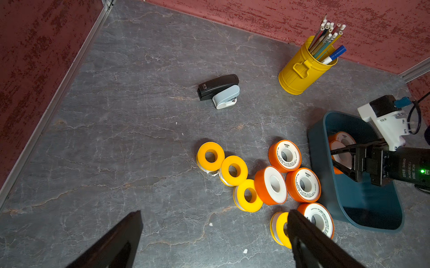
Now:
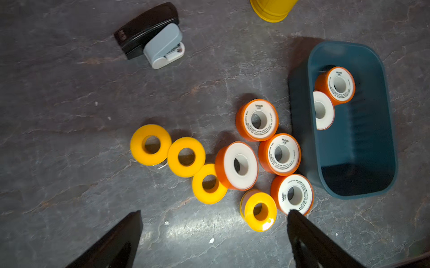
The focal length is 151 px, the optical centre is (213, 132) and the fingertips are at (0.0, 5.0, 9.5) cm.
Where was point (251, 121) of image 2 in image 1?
[281, 155]
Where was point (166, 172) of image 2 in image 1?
[215, 181]
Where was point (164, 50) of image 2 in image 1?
[227, 99]
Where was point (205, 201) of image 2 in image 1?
[245, 208]
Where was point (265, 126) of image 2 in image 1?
[292, 161]
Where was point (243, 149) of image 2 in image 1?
[276, 172]
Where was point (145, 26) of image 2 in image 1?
[219, 84]
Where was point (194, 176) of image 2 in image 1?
[238, 186]
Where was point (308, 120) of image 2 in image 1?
[325, 160]
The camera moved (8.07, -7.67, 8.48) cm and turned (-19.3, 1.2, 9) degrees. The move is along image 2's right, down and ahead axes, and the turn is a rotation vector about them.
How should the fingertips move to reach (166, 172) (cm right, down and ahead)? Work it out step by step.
Match in image 1: (215, 181)
Lens distortion: small
Without the rotation = (215, 181) rotated by (19.3, -1.2, -9) degrees = (215, 128)
Disparity in x = 215 - 166 = 49 px
Pixels from centre = 215 - 213 = 2 px
Depth = (focal length * move right - pixels from centre * move ahead) / disparity = (151 * 8.07 - 2 * 8.48) / 49 = (1218.57 - 16.96) / 49 = 1201.61 / 49 = 24.5 cm
Right of the camera: about -7.5 cm
Down from the camera: about 6.1 cm
From the fingertips = (right, down, depth) - fingertips = (-7.5, 6.1, 24.5) - (0.0, 5.0, 9.5) = (-7.5, 1.1, 15.0) cm
Between the fingers? no
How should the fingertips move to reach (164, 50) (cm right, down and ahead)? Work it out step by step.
Match in image 1: (227, 99)
Lens distortion: small
Without the rotation = (227, 99) rotated by (19.3, -1.2, -9) degrees = (215, 37)
Disparity in x = 215 - 164 = 51 px
Pixels from centre = 215 - 213 = 2 px
Depth = (focal length * move right - pixels from centre * move ahead) / disparity = (151 * 8.07 - 2 * 8.48) / 51 = (1218.57 - 16.96) / 51 = 1201.61 / 51 = 23.6 cm
Right of the camera: about -7.7 cm
Down from the camera: about -12.1 cm
From the fingertips = (right, down, depth) - fingertips = (-7.7, -12.1, 23.6) - (0.0, 5.0, 9.5) = (-7.7, -17.1, 14.1) cm
Between the fingers? no
